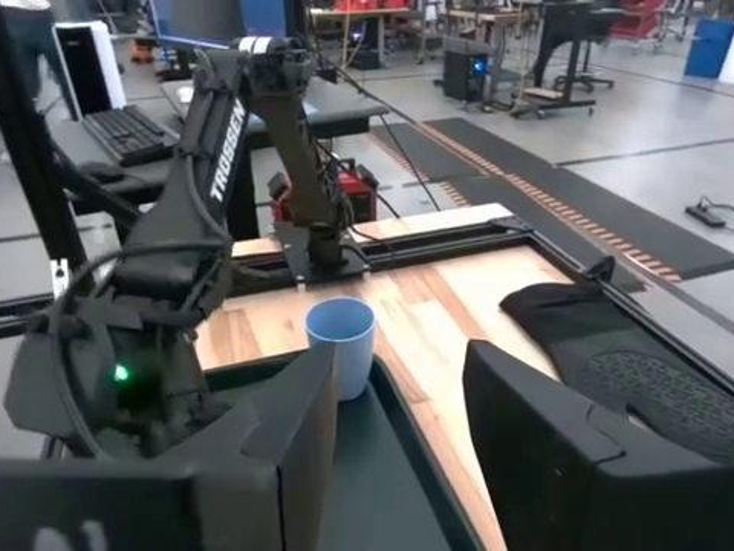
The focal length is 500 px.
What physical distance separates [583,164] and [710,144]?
1.284 m

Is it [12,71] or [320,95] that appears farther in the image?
[320,95]

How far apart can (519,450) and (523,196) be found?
3575mm

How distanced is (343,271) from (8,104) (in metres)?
0.493

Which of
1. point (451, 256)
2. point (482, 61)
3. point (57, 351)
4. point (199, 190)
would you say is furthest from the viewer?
point (482, 61)

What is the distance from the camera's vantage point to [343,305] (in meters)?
0.588

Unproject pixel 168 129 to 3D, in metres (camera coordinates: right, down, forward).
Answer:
(-0.538, -0.396, 1.339)

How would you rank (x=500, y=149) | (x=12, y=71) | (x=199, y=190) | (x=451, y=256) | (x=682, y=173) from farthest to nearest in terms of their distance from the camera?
(x=500, y=149)
(x=682, y=173)
(x=451, y=256)
(x=12, y=71)
(x=199, y=190)

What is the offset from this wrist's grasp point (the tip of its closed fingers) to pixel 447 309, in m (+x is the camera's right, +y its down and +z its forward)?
(0.112, 0.032, 0.644)

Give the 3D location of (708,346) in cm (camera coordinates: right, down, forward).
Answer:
(136.7, 28.5, 200.7)

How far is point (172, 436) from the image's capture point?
1.094 ft

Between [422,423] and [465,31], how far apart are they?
19.047 feet

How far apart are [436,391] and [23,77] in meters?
0.594

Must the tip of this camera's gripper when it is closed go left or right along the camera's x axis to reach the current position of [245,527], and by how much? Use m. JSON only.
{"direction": "left", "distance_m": 0.020}

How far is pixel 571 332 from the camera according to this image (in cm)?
67.8

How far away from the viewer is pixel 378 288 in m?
0.810

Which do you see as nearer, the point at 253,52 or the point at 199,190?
the point at 199,190

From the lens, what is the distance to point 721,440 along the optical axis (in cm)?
51.4

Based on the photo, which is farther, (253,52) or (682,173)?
(682,173)

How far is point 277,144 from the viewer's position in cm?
58.2

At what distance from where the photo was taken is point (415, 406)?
0.584 meters

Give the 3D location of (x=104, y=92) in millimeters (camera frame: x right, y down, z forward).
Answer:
(-1021, -710, 1907)

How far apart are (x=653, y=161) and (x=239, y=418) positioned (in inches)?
183.30

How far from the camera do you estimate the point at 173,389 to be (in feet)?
1.118

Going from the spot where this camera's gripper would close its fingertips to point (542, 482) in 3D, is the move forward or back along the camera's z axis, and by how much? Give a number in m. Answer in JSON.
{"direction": "back", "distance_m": 0.038}

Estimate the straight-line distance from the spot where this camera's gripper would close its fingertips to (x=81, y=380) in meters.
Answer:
0.245

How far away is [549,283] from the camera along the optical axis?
0.777 m
